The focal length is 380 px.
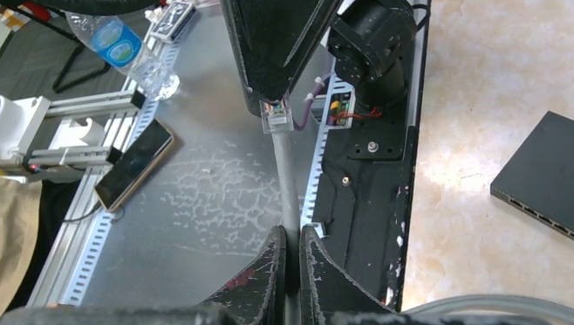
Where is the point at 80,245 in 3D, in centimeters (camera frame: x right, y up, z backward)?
(-34.4, -13.8, -63.9)

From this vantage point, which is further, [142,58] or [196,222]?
[142,58]

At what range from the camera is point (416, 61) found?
50.3 centimetres

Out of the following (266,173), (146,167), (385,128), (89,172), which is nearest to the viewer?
(385,128)

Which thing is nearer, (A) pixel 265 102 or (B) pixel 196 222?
(A) pixel 265 102

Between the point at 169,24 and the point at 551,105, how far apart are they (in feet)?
2.275

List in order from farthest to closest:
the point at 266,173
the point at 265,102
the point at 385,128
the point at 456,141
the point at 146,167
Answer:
the point at 146,167
the point at 266,173
the point at 385,128
the point at 456,141
the point at 265,102

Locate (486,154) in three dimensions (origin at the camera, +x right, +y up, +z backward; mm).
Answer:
(221, 9, -406)

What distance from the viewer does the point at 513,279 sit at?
34.1 centimetres

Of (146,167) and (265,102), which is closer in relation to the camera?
(265,102)

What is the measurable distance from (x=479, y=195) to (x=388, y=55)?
0.578 feet

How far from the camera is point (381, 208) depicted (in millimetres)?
431

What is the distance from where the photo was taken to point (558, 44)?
42.5 centimetres

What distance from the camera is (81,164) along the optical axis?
0.717 m

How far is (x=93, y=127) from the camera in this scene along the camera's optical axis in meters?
0.757

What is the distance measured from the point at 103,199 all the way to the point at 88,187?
3.25 inches

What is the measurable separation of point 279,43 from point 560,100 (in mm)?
403

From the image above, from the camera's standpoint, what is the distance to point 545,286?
327mm

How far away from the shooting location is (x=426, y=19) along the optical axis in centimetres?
52.6

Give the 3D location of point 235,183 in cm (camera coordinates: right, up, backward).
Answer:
(-7.2, -3.1, -54.2)

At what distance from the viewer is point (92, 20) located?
1.902ft

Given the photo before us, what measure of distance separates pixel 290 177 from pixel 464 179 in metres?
0.326

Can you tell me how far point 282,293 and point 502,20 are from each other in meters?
0.523
